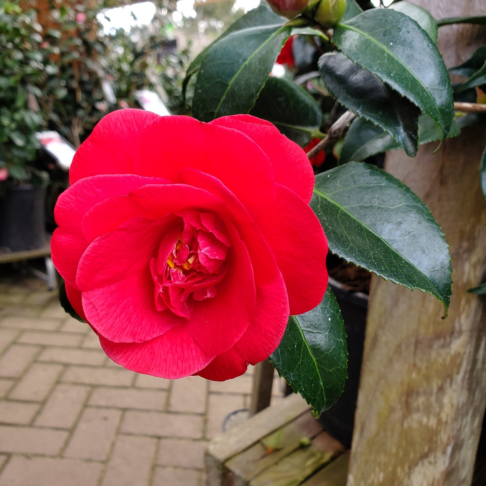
Prompt: Which one is deeper in the image, the paving brick at <163, 424> or the weathered wooden plank at <273, 443>? Reply in plain English.
Response: Depth comparison of the weathered wooden plank at <273, 443> and the paving brick at <163, 424>: the farther is the paving brick.

Prompt: Please compute the straight-line distance between the paving brick at <163, 424> and the black plastic plant pot at <355, 351>. [inches] Reply in plain English.
Response: As the crow flies, the paving brick at <163, 424> to the black plastic plant pot at <355, 351> is 30.9 inches.

Prompt: Work out how long the paving brick at <163, 424> is. [inches] Reply in plain English.
Response: A ruler laid along the paving brick at <163, 424> would read about 7.9 inches.

